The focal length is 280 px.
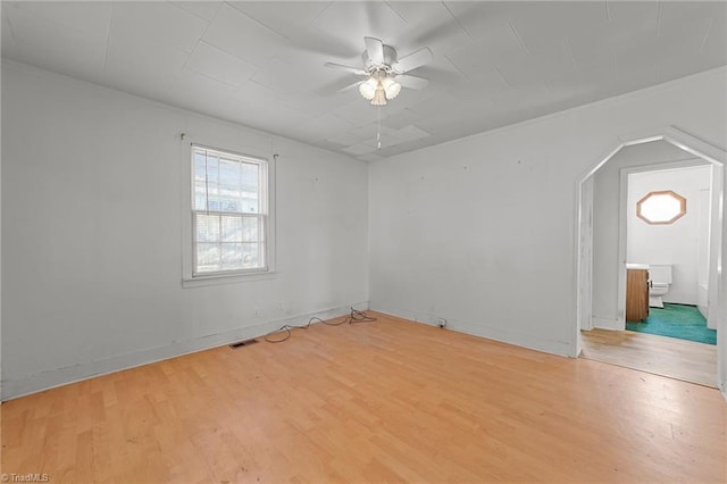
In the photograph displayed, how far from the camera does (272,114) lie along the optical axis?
3.41 metres

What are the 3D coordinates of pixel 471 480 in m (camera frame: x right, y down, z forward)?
(0.60, 1.32, 1.58)

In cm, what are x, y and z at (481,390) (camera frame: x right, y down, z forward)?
(105, 133, 254)

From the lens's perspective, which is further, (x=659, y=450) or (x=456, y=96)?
(x=456, y=96)

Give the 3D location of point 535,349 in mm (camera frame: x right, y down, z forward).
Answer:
(2105, 1313, 3479)

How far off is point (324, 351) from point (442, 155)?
11.0 feet

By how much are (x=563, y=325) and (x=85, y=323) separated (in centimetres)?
504

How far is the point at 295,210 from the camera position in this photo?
4.45 meters

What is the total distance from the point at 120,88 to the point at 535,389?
490 cm

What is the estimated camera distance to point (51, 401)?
2.35 m

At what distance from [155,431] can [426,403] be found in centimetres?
201

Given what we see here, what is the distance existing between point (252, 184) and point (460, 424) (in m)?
3.69

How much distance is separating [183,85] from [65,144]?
3.94 ft

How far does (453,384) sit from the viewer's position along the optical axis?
265 centimetres

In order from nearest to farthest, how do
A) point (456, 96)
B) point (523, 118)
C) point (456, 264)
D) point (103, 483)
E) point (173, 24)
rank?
point (103, 483) < point (173, 24) < point (456, 96) < point (523, 118) < point (456, 264)

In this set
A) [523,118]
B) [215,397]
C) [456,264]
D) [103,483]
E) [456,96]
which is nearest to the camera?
[103,483]

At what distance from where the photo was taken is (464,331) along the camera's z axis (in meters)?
4.16

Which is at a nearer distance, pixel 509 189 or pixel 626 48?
pixel 626 48

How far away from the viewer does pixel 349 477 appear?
1.60m

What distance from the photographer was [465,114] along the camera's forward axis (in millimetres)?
3393

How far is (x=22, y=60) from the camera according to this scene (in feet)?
7.90

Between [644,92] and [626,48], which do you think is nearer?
[626,48]

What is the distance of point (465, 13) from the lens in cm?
186
